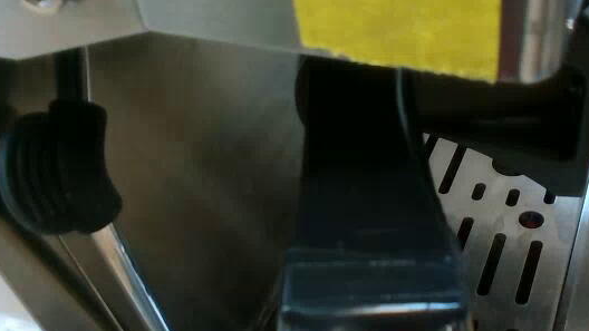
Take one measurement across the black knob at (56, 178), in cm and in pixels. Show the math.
Real size: about 2.6 cm
Edge pixels: (45, 112), (66, 232)
Size in pixels = sqrt((66 - 45)^2 + (232 - 112)^2) = 122 px
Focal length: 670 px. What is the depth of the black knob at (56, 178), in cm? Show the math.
Depth = focal length * real size / size in pixels = 670 * 2.6 / 122 = 14.3 cm
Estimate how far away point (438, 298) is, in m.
0.089
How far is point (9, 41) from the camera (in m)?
0.106
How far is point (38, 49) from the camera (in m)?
0.105
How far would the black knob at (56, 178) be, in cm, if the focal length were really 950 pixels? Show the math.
Depth = focal length * real size / size in pixels = 950 * 2.6 / 122 = 20.2 cm
